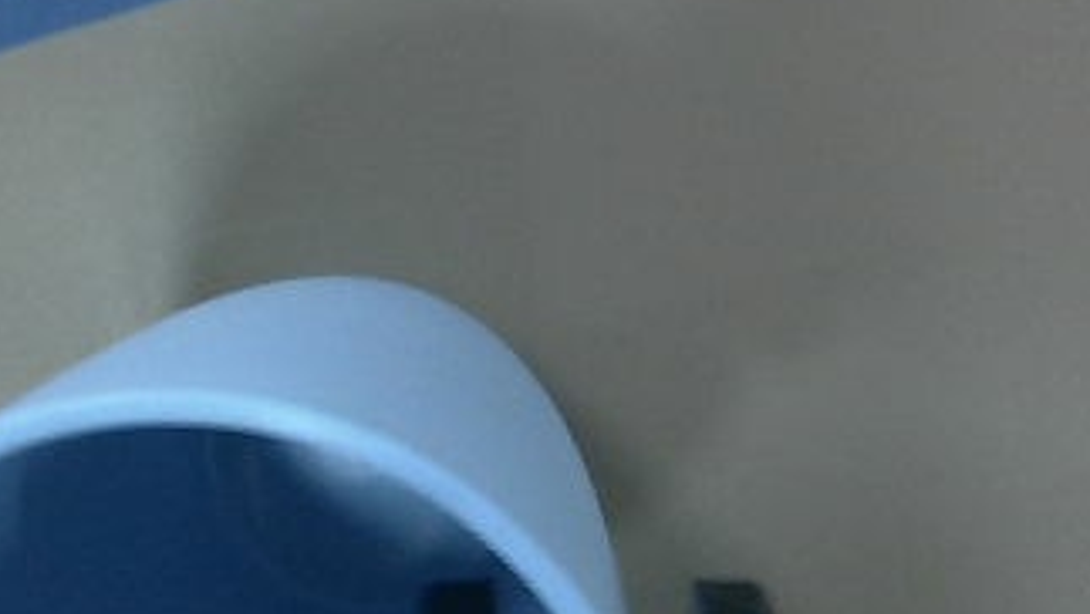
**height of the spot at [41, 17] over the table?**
roughly 0.0 cm

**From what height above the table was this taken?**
roughly 22.4 cm

